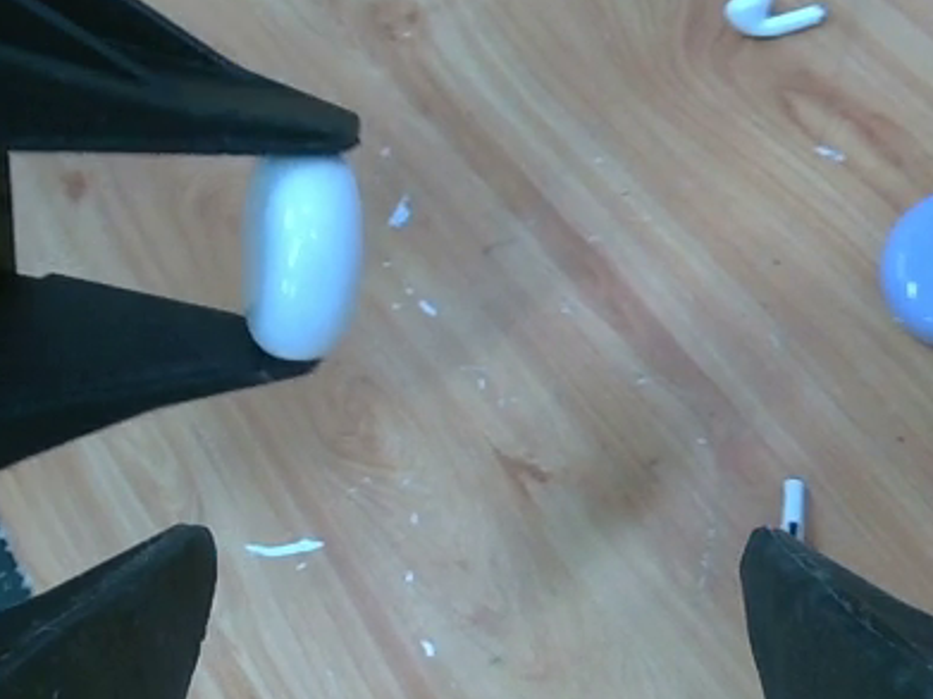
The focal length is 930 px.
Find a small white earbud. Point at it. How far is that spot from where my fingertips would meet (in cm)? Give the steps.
Where the fingertips would meet: pixel (475, 553), depth ≈ 14.9 cm
Small white earbud: pixel (748, 8), depth ≈ 31.9 cm
Forward = object depth - fingertip depth = 31.9 - 14.9 = 17.0 cm
Right of the fingertips ≈ 8.7 cm
Down from the fingertips ≈ -16.5 cm
Distance = √(forward² + right² + down²) = √(17.0² + 8.7² + (-16.5)²) = 25.2 cm
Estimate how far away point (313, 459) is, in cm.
35.8
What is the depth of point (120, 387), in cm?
19.3
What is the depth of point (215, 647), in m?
0.358
